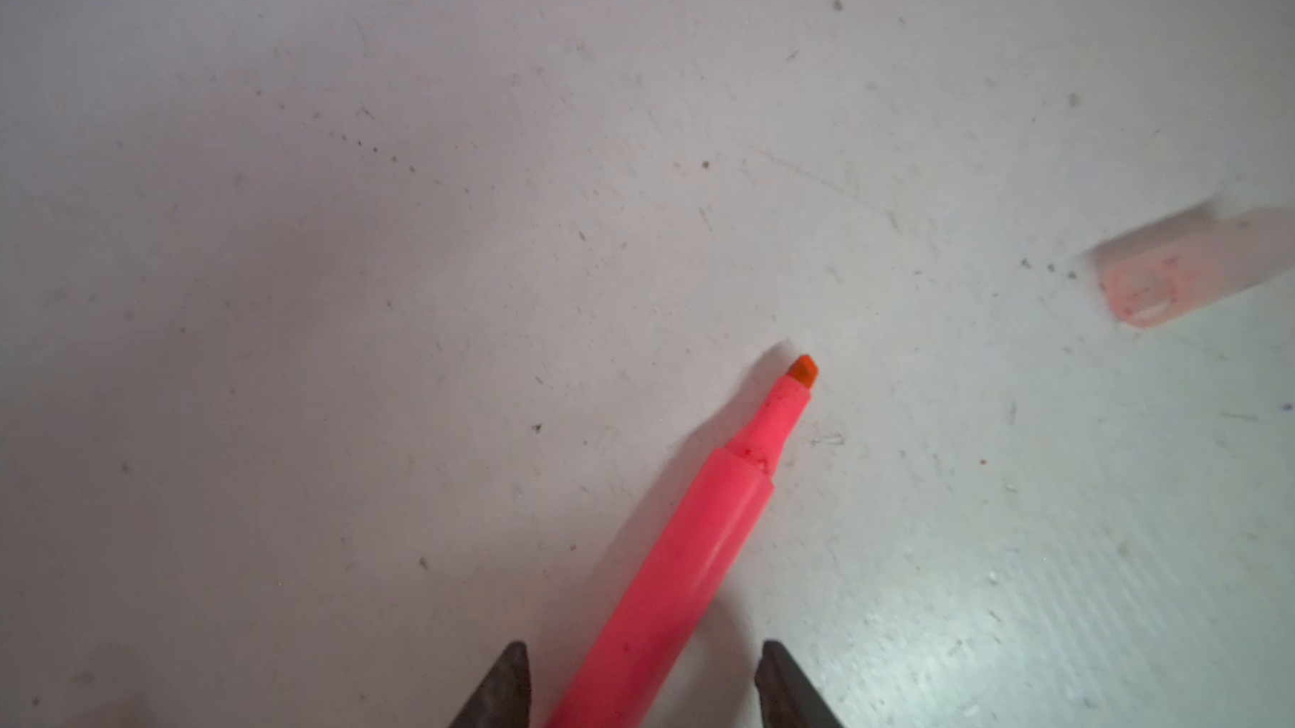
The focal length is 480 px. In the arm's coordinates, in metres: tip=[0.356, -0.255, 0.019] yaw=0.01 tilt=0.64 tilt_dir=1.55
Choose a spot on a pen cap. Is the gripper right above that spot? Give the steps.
Pen cap: at (1203, 266)
Where the gripper would land: (640, 677)
Offset right in the picture ≈ 0.132 m
Offset up in the picture ≈ 0.081 m
Picture right, in the arm's axes = (cos(yaw), sin(yaw)) = (cos(0.01), sin(0.01)) = (1.000, 0.010)
Picture up, in the arm's axes = (-sin(yaw), cos(yaw)) = (-0.010, 1.000)
Move = offset right · picture right + offset up · picture up = 0.132 · (1.000, 0.010) + 0.081 · (-0.010, 1.000) = (0.131, 0.082) m
Target = tip + move = (0.356, -0.255) + (0.131, 0.082) = (0.487, -0.173) m
Length of the move = √(0.131² + 0.082²) = 0.155 m
Lined up (within 0.02 m)? 0.155 ≥ 0.02, so no
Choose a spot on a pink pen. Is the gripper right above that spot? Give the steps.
Pink pen: at (666, 573)
Where the gripper would land: (640, 677)
Offset right in the picture ≈ 0.004 m
Offset up in the picture ≈ 0.019 m
Picture right, in the arm's axes = (cos(yaw), sin(yaw)) = (cos(0.01), sin(0.01)) = (1.000, 0.010)
Picture up, in the arm's axes = (-sin(yaw), cos(yaw)) = (-0.010, 1.000)
Move = offset right · picture right + offset up · picture up = 0.004 · (1.000, 0.010) + 0.019 · (-0.010, 1.000) = (0.004, 0.019) m
Target = tip + move = (0.356, -0.255) + (0.004, 0.019) = (0.360, -0.236) m
Length of the move = √(0.004² + 0.019²) = 0.019 m
Lined up (within 0.02 m)? 0.019 < 0.02, so yes
